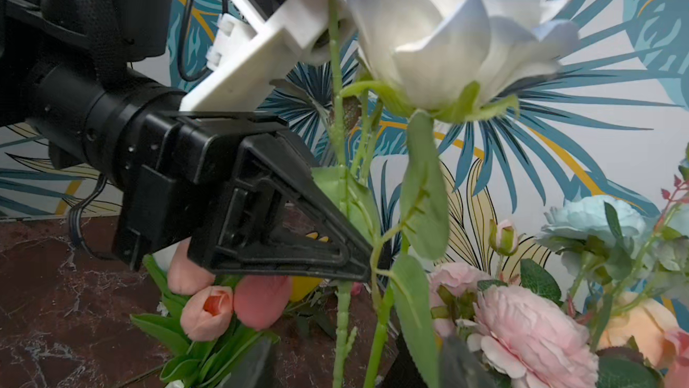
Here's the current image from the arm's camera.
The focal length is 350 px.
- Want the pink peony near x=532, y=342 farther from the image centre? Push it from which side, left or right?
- left
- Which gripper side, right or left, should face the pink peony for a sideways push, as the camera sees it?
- right
